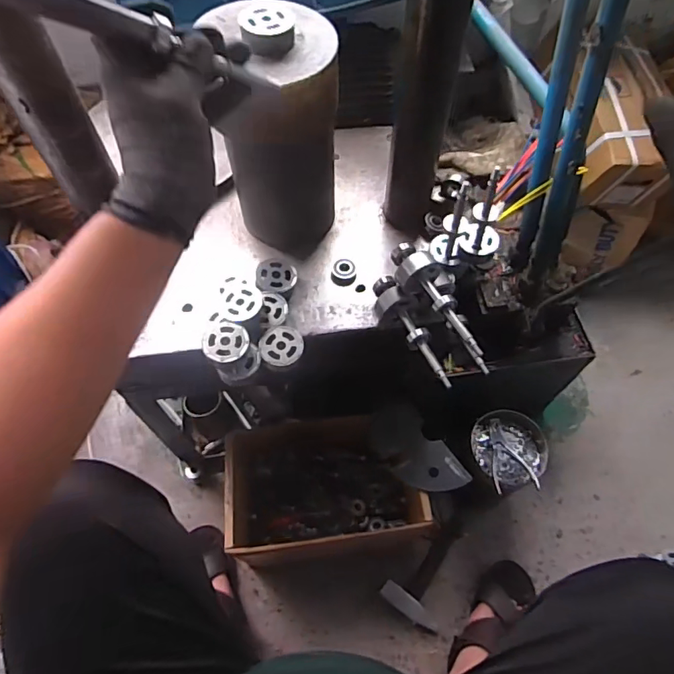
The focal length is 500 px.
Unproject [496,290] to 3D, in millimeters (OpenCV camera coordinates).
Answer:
(254, -73, 779)

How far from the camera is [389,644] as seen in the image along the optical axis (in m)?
0.858

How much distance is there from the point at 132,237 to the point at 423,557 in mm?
799

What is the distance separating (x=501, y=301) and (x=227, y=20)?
0.518 metres

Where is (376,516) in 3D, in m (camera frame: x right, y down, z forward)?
(0.072, 0.324, 0.889)

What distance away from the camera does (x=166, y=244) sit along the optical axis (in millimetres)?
371

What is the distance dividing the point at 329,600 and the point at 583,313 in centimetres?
87.4

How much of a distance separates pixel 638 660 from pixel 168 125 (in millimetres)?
594

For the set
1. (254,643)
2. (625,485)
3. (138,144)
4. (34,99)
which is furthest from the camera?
(625,485)

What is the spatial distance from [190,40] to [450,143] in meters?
0.760

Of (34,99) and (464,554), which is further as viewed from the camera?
(464,554)

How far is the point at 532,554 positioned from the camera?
36.84 inches

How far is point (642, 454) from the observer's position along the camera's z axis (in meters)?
1.044

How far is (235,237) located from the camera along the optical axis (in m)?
0.718

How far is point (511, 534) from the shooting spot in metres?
0.955

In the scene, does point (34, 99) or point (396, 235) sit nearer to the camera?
point (34, 99)

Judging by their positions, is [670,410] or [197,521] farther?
[670,410]

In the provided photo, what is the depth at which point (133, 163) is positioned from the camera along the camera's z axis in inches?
14.01

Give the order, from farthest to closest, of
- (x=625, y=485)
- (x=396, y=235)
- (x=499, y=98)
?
(x=499, y=98) → (x=625, y=485) → (x=396, y=235)

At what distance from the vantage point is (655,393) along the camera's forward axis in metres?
1.103

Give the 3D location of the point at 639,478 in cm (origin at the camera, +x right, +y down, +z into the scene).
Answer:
(63.9, 29.9, 101.1)

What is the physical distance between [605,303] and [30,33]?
1.164 meters

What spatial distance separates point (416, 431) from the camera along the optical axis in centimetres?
82.0
